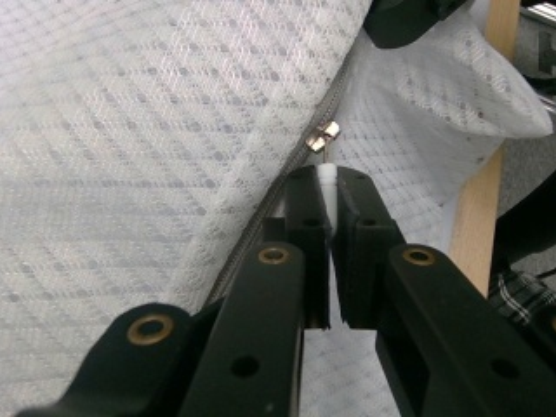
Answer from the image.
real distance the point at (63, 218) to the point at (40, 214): 0.7 cm
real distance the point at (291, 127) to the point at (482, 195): 11.0 cm
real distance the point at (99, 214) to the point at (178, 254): 2.8 cm
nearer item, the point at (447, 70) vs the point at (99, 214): the point at (99, 214)
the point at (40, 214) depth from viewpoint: 12.2 cm
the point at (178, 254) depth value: 12.4 cm
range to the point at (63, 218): 12.3 cm
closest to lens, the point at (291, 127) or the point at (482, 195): the point at (291, 127)
